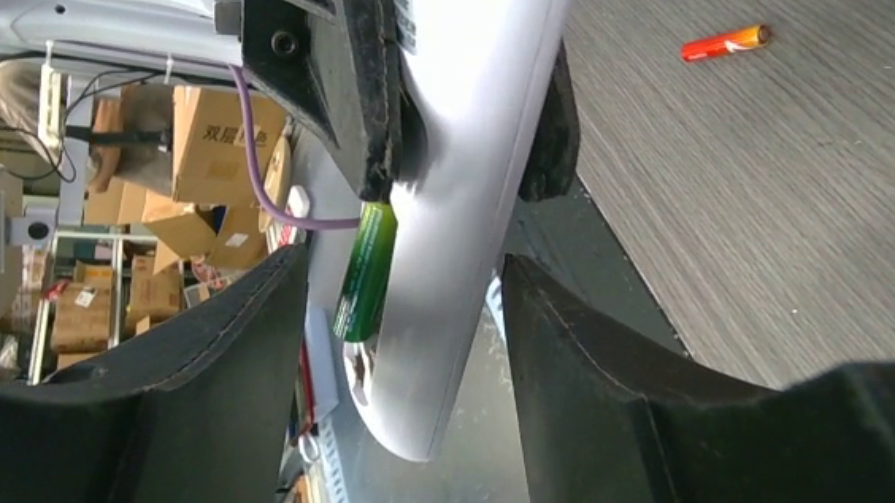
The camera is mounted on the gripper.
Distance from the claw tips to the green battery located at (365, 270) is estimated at 1.7 cm.
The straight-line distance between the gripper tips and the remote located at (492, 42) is 7.2 cm.
